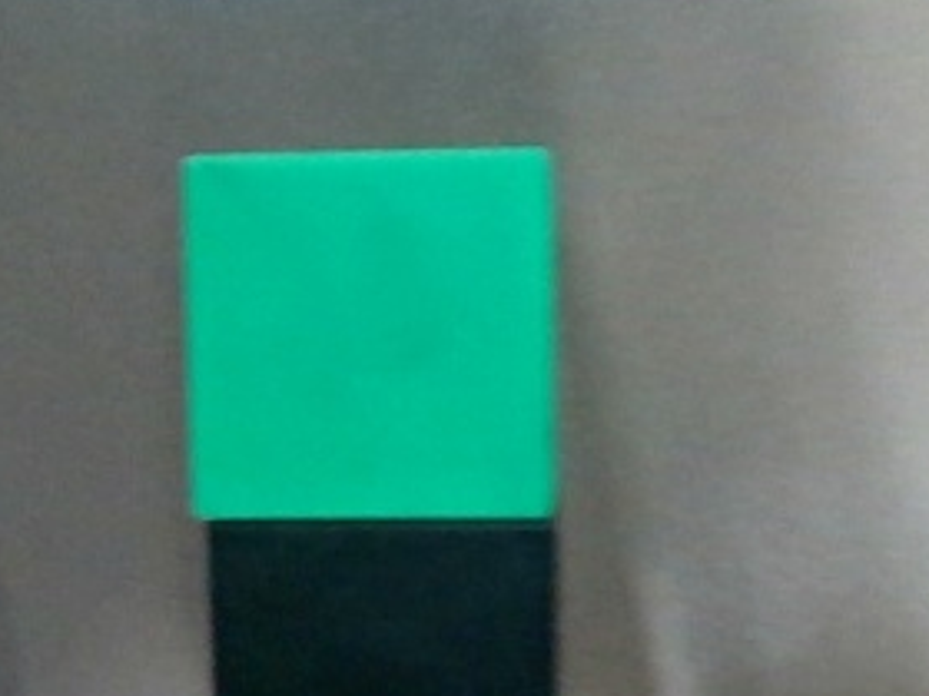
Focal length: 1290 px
gripper aperture needed for the green cube?
Answer: Roughly 0.036 meters
